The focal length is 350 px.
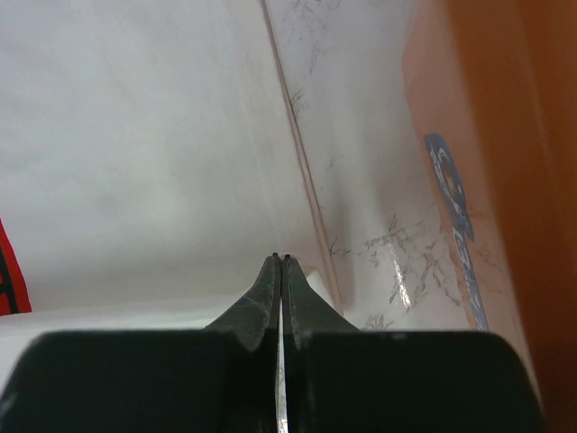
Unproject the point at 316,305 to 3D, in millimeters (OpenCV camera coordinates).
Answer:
(8, 23, 94)

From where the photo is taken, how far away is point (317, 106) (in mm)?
200

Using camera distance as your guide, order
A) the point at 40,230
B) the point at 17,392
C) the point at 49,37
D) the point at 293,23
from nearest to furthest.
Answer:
1. the point at 17,392
2. the point at 293,23
3. the point at 49,37
4. the point at 40,230

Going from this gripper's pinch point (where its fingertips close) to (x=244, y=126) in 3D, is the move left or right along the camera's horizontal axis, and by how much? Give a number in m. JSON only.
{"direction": "left", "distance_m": 0.023}

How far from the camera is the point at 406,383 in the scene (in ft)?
0.102

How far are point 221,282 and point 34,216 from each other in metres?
0.142

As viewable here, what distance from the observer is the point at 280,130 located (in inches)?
8.09

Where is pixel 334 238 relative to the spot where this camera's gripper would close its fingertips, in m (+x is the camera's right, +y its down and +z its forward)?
(0.031, -0.008, 0.063)

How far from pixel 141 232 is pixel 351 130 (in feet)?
0.488

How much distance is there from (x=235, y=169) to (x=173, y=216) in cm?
5.3

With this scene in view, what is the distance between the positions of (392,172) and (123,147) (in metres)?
0.168

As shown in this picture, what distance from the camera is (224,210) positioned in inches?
8.67

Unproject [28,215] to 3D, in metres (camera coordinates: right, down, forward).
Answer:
(-0.182, -0.002, 0.245)

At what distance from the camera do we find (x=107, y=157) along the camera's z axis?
22.7 centimetres

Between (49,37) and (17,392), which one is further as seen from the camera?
(49,37)

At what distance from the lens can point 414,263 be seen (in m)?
0.207

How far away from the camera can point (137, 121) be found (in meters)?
0.219

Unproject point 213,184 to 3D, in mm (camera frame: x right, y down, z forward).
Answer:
(-45, -20, 219)

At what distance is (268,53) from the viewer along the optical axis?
0.653 feet

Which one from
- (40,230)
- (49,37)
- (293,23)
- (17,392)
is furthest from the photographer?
(40,230)

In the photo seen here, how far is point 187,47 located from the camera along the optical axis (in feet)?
0.675

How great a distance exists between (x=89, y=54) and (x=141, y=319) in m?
0.176

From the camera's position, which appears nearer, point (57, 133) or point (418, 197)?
point (418, 197)

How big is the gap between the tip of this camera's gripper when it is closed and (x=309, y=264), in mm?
70

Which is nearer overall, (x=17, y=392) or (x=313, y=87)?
(x=17, y=392)

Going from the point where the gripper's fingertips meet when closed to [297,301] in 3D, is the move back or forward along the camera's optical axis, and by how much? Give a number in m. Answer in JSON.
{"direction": "back", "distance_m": 0.052}

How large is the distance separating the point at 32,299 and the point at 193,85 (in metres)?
0.199
